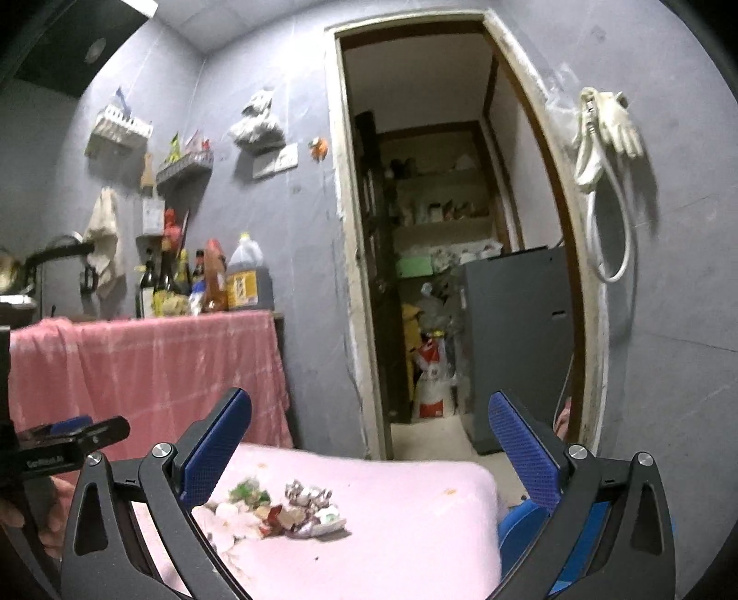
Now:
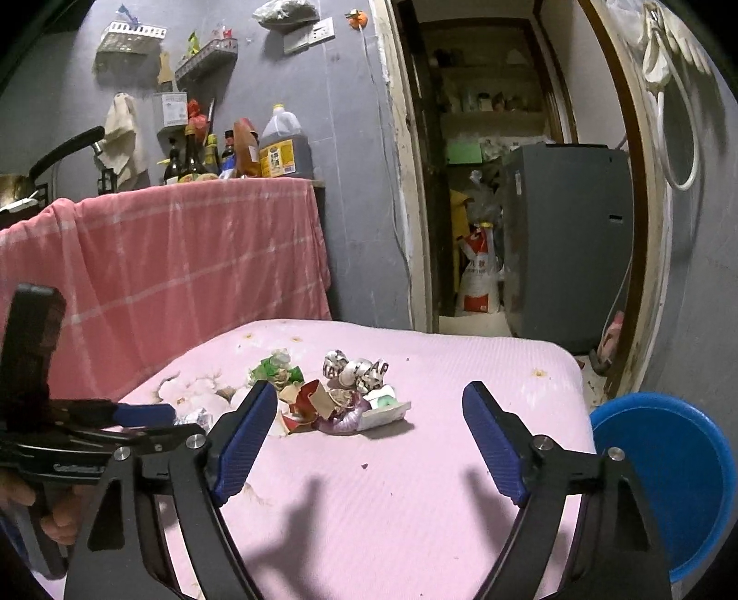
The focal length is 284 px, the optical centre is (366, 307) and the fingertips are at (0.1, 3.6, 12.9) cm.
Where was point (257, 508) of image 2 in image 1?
[246, 582]
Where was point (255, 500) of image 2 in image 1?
[245, 578]
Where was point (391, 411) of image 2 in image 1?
[333, 524]
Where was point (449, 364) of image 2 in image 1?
[380, 488]
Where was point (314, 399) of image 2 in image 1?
[280, 517]
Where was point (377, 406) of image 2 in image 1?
[325, 521]
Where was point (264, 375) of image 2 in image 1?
[241, 495]
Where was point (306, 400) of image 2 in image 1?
[274, 517]
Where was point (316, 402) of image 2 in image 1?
[281, 519]
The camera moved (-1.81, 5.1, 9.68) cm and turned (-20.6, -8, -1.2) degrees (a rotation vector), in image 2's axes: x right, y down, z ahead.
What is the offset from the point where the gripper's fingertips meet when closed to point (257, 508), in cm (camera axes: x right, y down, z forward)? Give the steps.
Match in image 1: (246, 582)
Lens distortion: too large to triangulate
Depth ≈ 11.9 cm
Right of the camera ≈ -6.0 cm
Down from the camera ≈ 11.1 cm
From the fingertips = (right, down, depth) − fingertips = (-6.0, 11.1, 11.9) − (0.1, 3.6, 12.9) = (-6.1, 7.5, -1.0) cm
Would closing now pinch that exact spot? no
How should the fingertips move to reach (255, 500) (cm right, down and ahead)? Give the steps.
Match in image 1: (245, 578)
Lens distortion: too large to triangulate
Depth ≈ 12.4 cm
Right of the camera ≈ -6.2 cm
Down from the camera ≈ 10.9 cm
From the fingertips = (right, down, depth) − fingertips = (-6.2, 10.9, 12.4) − (0.1, 3.6, 12.9) = (-6.3, 7.3, -0.5) cm
Would closing now pinch that exact spot? no
